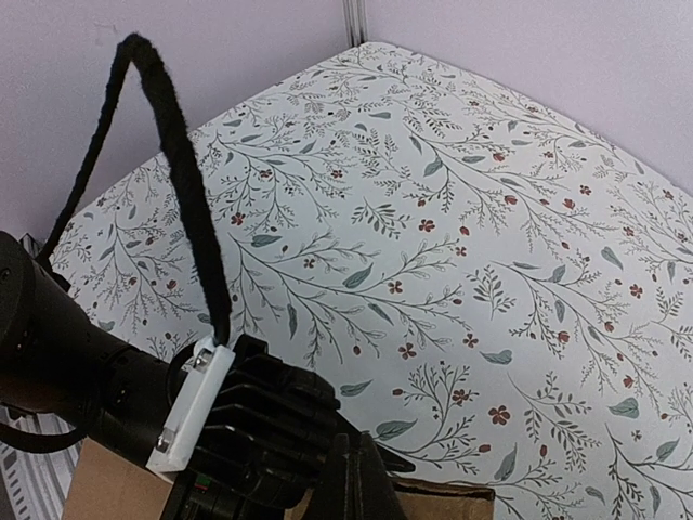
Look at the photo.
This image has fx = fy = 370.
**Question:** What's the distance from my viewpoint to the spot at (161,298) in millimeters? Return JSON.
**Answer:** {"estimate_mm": 352}

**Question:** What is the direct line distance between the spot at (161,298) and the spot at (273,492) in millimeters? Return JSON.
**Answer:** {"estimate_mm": 333}

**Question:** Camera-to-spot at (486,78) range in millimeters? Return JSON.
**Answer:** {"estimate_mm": 541}

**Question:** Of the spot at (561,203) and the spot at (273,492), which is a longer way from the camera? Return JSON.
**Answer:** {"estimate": "spot at (561,203)"}

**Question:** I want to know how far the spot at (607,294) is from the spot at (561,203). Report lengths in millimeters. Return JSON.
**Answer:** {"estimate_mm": 121}

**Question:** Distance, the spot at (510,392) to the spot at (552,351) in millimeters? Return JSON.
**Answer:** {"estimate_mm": 56}

